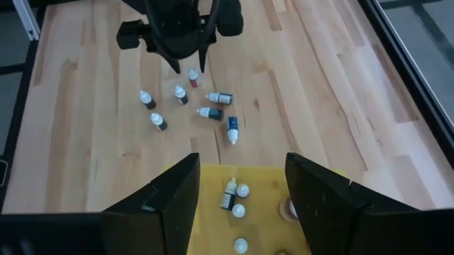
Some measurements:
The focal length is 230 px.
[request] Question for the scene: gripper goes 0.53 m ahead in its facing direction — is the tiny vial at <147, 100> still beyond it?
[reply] No
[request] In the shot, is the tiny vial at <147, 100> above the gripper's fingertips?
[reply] Yes
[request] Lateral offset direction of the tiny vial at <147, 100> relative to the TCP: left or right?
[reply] Left
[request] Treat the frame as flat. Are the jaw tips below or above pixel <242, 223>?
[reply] Above
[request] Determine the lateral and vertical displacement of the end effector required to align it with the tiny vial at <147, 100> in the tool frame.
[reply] 0.149 m left, 0.044 m down
